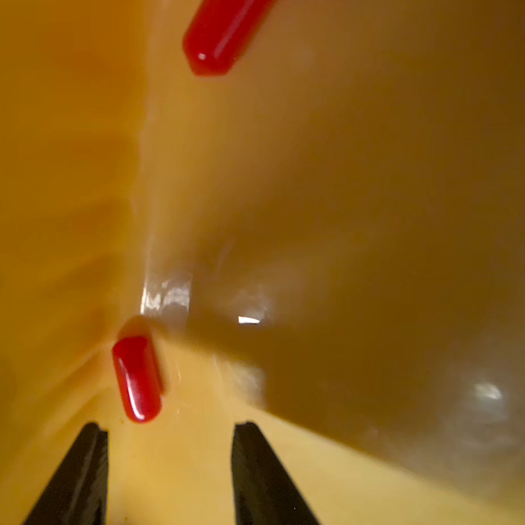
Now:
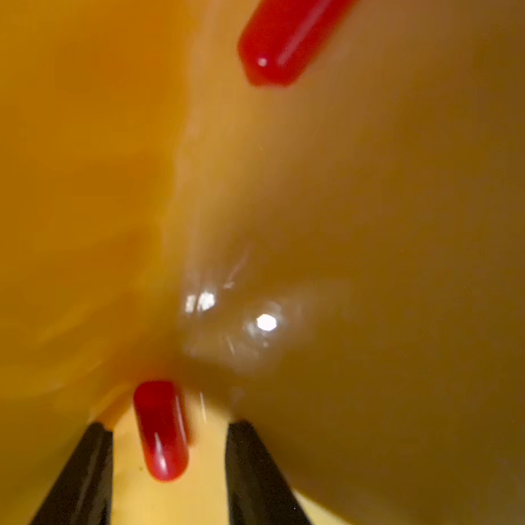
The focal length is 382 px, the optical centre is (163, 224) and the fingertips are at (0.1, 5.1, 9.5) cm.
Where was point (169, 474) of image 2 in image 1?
[145, 416]
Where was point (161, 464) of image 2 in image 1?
[137, 406]
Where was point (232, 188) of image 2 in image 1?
[188, 163]
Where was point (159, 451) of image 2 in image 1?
[135, 395]
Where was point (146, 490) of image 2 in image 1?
[129, 440]
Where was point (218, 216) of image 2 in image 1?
[179, 188]
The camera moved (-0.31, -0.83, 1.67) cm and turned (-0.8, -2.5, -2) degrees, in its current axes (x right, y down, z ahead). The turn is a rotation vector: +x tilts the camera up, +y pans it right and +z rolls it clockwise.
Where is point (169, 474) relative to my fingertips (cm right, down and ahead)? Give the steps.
Match in image 1: (145, 416)
Lens distortion: small
Corrected for the turn = (145, 416) rotated by (0.8, 2.5, 2) degrees = (155, 409)
Parallax in y = 409 - 474 = -65 px
Pixels from centre = 409 - 224 = 185 px
Depth = (focal length × move down - pixels from centre × move ahead) / parallax = (382 × (-0.83) - 185 × 1.67) / (-65) = (-317.06 - 308.95) / (-65) = -626.01 / (-65) = 9.6 cm
Right of the camera ≈ 0.1 cm
Down from the camera ≈ 5.9 cm
From the fingertips = (right, down, depth) - fingertips = (0.1, 5.9, 9.6) - (0.1, 5.1, 9.5) = (0.0, 0.8, 0.1) cm
If I closed now, would that point be between the fingertips? yes
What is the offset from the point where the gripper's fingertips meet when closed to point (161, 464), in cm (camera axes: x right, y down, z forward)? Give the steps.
Match in image 1: (137, 406)
Lens distortion: small
Corrected for the turn = (137, 406) rotated by (0.8, 2.5, 2) degrees = (148, 398)
Parallax in y = 398 - 464 = -66 px
Pixels from centre = 398 - 224 = 174 px
Depth = (focal length × move down - pixels from centre × move ahead) / parallax = (382 × (-0.83) - 174 × 1.67) / (-66) = (-317.06 - 290.58) / (-66) = -607.64 / (-66) = 9.2 cm
Right of the camera ≈ -0.1 cm
Down from the camera ≈ 5.4 cm
From the fingertips = (right, down, depth) - fingertips = (-0.1, 5.4, 9.2) - (0.1, 5.1, 9.5) = (-0.2, 0.3, -0.3) cm
If I closed now, would that point be between the fingertips? yes
